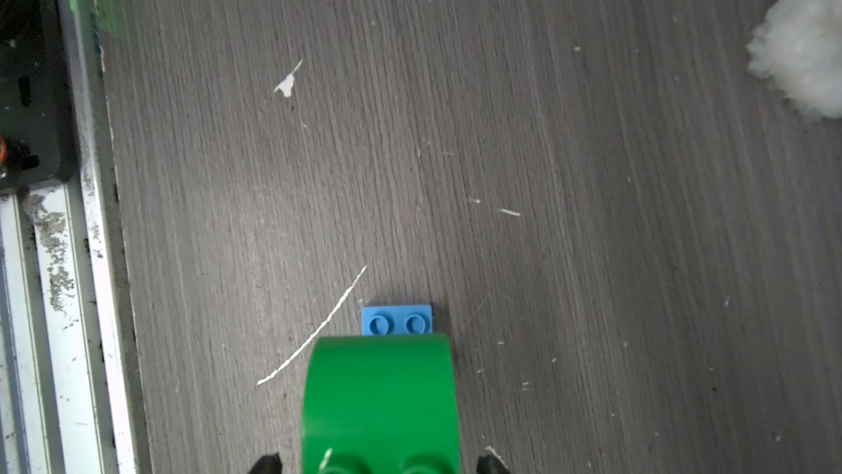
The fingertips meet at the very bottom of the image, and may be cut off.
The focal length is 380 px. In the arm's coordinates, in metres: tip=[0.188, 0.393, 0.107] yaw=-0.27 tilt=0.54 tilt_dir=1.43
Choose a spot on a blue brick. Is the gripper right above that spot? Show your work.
Blue brick: at (388, 320)
Where the gripper would land: (388, 473)
Gap right in the picture ≈ -0.005 m
Gap up in the picture ≈ 0.029 m
Picture right, in the arm's axes = (cos(yaw), sin(yaw)) = (cos(-0.27), sin(-0.27)) = (0.964, -0.267)
Picture up, in the arm's axes = (-sin(yaw), cos(yaw)) = (0.267, 0.964)
Move = gap right × picture right + gap up × picture up = -0.005 × (0.964, -0.267) + 0.029 × (0.267, 0.964) = (0.003, 0.029) m
New position = tip + move = (0.188, 0.393) + (0.003, 0.029) = (0.191, 0.422) m
Length of the move = √(0.003² + 0.029²) = 0.029 m
Lined up (within 0.02 m)? 0.029 ≥ 0.02, so no
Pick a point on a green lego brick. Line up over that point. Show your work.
Green lego brick: at (380, 410)
Where the gripper would land: (388, 473)
Gap right in the picture ≈ 0.001 m
Gap up in the picture ≈ 0.020 m
Picture right, in the arm's axes = (cos(yaw), sin(yaw)) = (cos(-0.27), sin(-0.27)) = (0.964, -0.267)
Picture up, in the arm's axes = (-sin(yaw), cos(yaw)) = (0.267, 0.964)
Move = gap right × picture right + gap up × picture up = 0.001 × (0.964, -0.267) + 0.020 × (0.267, 0.964) = (0.006, 0.019) m
New position = tip + move = (0.188, 0.393) + (0.006, 0.019) = (0.194, 0.412) m
Length of the move = √(0.006² + 0.019²) = 0.01992 m
Lined up before the move (within 0.02 m)? 0.01992 < 0.02, so yes
